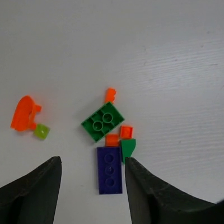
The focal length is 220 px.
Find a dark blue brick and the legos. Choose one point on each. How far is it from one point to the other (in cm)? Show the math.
Dark blue brick: at (110, 169), depth ≈ 29.5 cm
Legos: at (103, 122), depth ≈ 28.7 cm
Difference across the image ≈ 6.4 cm
Depth difference = 29.5 - 28.7 = 0.8 cm
Total distance = √(difference across the image² + depth difference²) = √(6.4² + 0.8²) = 6.4 cm
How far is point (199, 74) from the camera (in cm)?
29.9
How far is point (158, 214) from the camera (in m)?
0.063
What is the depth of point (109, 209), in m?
0.308
